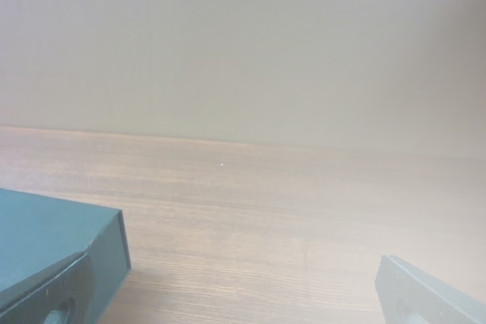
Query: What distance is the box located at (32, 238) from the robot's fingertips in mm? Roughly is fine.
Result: 226 millimetres
